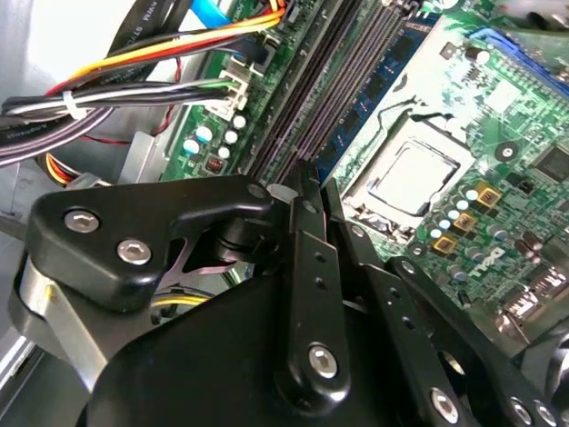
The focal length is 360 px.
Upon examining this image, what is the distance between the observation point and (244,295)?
0.081 meters

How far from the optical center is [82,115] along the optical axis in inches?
4.92

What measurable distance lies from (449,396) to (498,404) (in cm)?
2.0

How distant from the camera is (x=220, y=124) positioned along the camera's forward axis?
17.6 cm

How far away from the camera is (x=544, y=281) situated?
0.230 metres

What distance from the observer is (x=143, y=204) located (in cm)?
8.5

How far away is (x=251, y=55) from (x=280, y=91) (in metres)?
0.035

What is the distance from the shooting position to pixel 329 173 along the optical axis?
0.156m

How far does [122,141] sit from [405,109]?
15.2 cm

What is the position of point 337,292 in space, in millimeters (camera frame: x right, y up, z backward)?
(12, -19, -85)

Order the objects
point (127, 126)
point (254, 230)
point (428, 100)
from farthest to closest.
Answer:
point (127, 126) > point (428, 100) > point (254, 230)

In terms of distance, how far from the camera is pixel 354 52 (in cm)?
16.0

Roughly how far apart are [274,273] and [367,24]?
11.9 centimetres

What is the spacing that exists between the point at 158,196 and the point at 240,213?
0.025 m

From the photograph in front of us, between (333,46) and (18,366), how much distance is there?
19.9cm

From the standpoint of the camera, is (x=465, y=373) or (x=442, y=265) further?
(x=442, y=265)

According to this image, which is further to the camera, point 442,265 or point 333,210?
point 442,265

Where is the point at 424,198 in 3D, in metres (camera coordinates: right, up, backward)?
(0.076, 0.008, -0.197)

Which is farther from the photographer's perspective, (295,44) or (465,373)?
(295,44)

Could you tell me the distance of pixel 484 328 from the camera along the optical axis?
0.241m

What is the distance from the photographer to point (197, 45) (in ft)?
0.383

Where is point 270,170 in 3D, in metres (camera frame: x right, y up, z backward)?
(-0.007, 0.022, -0.187)

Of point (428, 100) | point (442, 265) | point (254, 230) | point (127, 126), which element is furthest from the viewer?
point (442, 265)
